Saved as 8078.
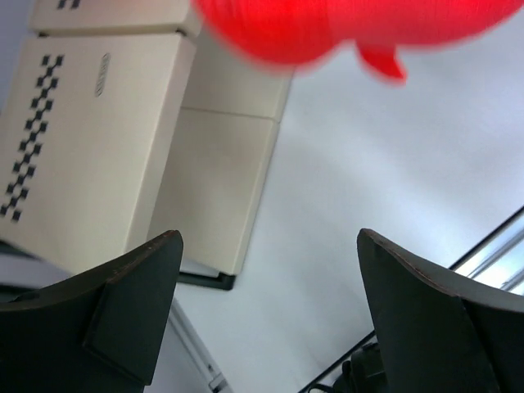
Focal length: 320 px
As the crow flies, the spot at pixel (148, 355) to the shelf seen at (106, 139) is twenty-four centimetres.
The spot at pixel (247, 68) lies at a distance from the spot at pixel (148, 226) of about thirty-two centimetres.
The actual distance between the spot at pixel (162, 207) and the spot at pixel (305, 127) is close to twenty-six centimetres.
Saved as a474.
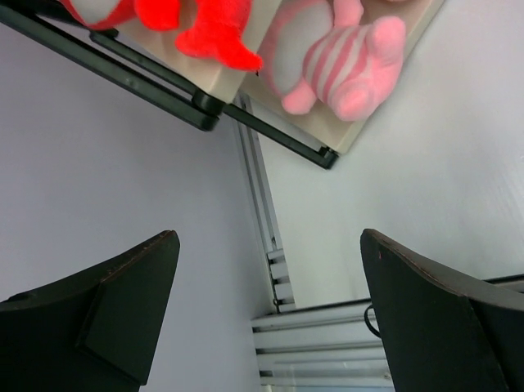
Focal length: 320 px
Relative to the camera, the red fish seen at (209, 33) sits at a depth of nineteen centimetres.
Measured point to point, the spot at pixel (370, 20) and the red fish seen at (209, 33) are twenty-six centimetres apart.
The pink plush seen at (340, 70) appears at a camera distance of thirty-one centimetres.
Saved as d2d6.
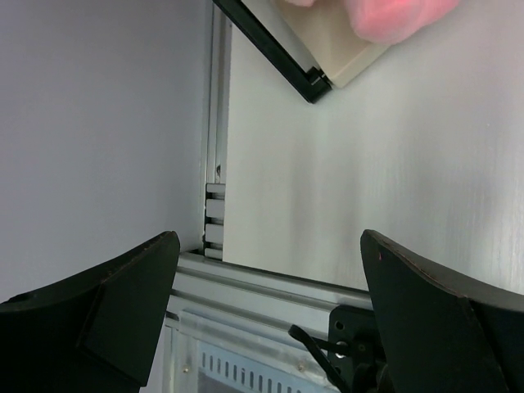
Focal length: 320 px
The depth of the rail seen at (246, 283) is thirty-three centimetres.
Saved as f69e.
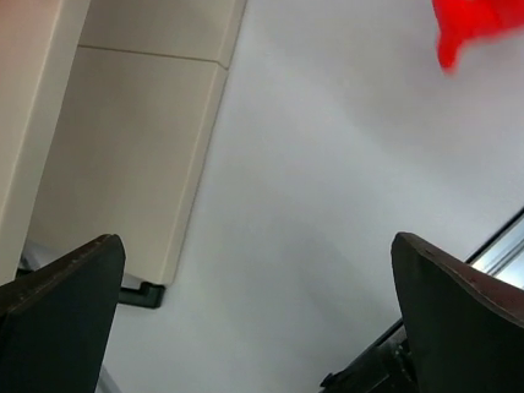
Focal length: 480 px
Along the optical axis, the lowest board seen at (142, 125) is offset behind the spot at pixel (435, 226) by eight centimetres.
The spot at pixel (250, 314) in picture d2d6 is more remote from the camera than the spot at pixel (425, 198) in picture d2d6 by nine centimetres.
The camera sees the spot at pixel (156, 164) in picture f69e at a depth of forty-eight centimetres.
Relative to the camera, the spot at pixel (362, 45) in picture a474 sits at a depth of thirty centimetres.
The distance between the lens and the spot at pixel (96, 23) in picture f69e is fifty-four centimetres.
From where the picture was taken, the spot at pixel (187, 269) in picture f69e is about forty-eight centimetres away.
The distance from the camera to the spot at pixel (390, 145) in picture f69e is forty-four centimetres.
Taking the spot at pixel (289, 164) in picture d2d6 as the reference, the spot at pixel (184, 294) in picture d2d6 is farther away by eight centimetres.
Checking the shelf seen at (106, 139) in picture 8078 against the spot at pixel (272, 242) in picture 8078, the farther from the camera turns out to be the spot at pixel (272, 242) in picture 8078.
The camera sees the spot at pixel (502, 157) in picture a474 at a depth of thirty centimetres.
